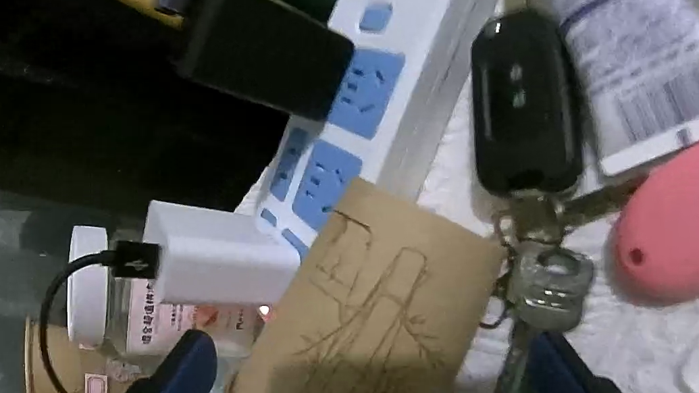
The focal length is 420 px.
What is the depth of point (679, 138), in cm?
8.8
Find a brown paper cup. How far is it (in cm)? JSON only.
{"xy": [340, 390], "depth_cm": 10.4}
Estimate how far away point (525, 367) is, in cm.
12.4
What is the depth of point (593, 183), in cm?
10.9
